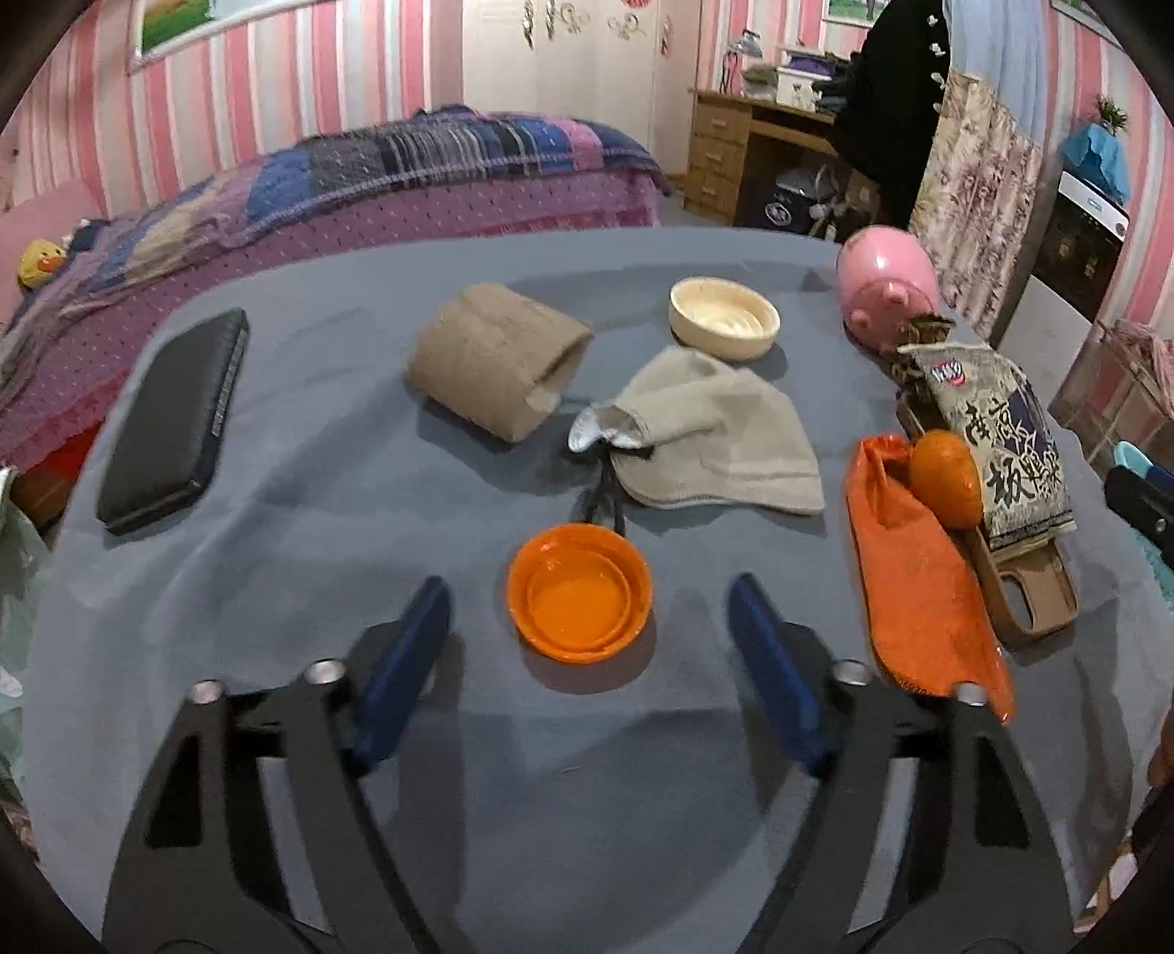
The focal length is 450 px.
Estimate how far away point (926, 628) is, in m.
0.116
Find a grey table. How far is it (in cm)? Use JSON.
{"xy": [294, 514], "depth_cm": 14.2}
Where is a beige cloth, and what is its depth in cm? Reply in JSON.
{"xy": [720, 441], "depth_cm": 16.1}
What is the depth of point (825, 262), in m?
0.322
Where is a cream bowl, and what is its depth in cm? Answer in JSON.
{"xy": [723, 316], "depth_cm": 23.7}
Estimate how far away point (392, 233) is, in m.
0.811
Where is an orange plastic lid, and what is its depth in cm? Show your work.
Position in the image: (580, 595)
Opposite edges: (511, 617), (648, 569)
Apparent size = √((648 - 511)² + (617 - 569)²) = 145 px
Actual size ≈ 4.1 cm
Depth = focal length · actual size / apparent size = 450 · 4.1 / 145 = 12.7 cm
